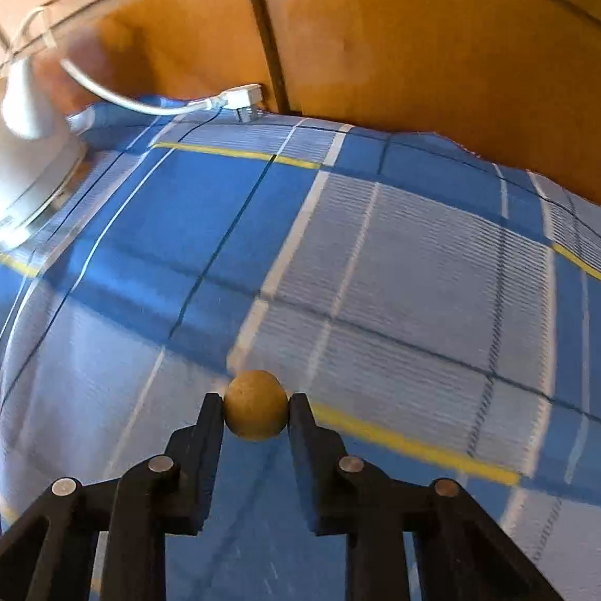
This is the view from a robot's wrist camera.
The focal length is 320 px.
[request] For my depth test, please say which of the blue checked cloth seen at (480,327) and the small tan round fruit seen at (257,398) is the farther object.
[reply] The blue checked cloth.
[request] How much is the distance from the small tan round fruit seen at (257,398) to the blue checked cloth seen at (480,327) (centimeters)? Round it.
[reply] Around 13 centimeters.
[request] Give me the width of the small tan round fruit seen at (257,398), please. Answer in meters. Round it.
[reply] Around 0.02 meters.
